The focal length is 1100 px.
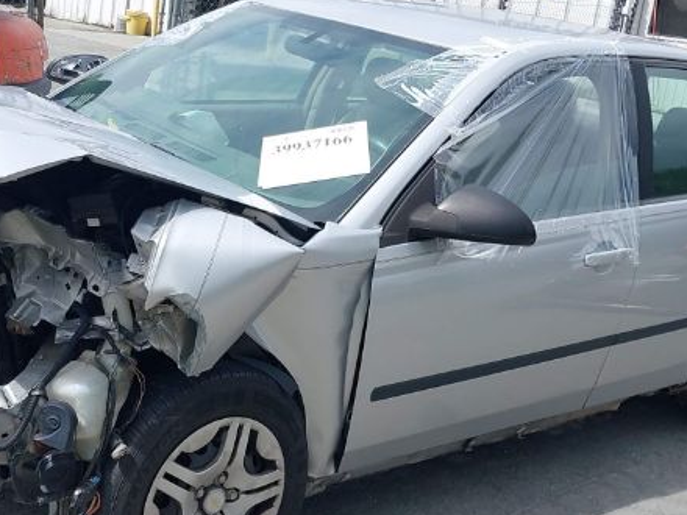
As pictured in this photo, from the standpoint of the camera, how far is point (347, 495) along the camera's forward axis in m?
4.11

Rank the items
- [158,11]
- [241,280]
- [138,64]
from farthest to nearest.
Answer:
[158,11]
[138,64]
[241,280]

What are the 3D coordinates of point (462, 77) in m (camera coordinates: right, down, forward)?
(0.40, -0.60, 3.74)

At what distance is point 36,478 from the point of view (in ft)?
9.43

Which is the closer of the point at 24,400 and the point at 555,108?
the point at 24,400

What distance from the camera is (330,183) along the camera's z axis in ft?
11.3

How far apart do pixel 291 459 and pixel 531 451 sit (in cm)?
177

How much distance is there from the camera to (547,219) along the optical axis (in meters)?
3.89

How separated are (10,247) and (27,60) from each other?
467cm

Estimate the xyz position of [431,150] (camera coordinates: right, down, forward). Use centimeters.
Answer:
(28, -34, 351)

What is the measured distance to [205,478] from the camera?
3084 millimetres

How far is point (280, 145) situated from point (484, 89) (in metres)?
0.71

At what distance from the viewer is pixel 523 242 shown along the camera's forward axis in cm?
335

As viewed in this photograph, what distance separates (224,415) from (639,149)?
6.88 feet

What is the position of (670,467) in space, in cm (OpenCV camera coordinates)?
(144, 93, 484)

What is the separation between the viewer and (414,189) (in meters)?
3.44

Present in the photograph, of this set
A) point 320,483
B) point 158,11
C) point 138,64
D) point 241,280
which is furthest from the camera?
point 158,11

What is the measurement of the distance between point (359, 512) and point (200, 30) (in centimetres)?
205

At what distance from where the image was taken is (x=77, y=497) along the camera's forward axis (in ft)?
9.50

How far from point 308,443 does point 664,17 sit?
12182 mm

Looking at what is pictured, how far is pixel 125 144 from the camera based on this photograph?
3329 mm

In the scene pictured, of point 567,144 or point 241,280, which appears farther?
point 567,144

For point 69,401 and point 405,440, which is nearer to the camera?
point 69,401
